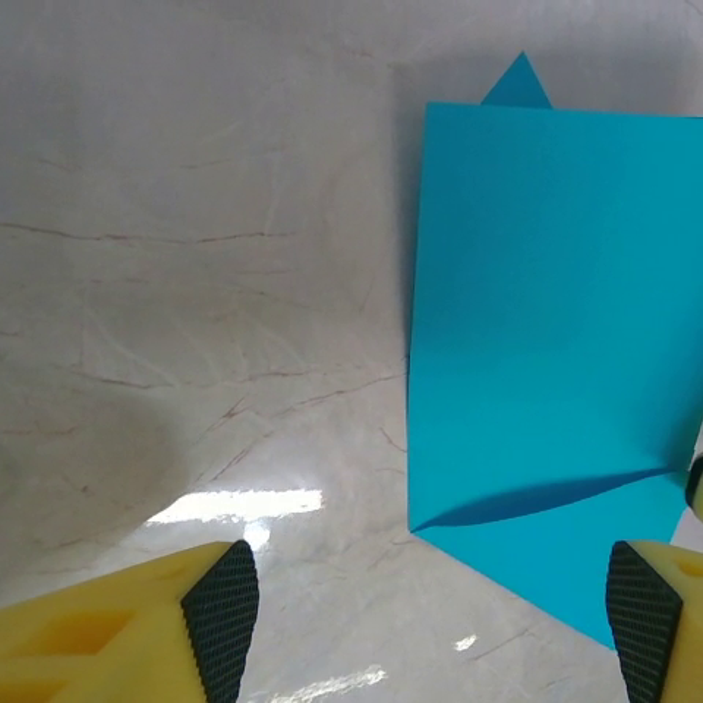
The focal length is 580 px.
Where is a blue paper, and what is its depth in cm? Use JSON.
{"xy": [588, 240], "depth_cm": 14.3}
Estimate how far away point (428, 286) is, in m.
0.12
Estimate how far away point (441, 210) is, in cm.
12.0
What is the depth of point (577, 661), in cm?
21.7
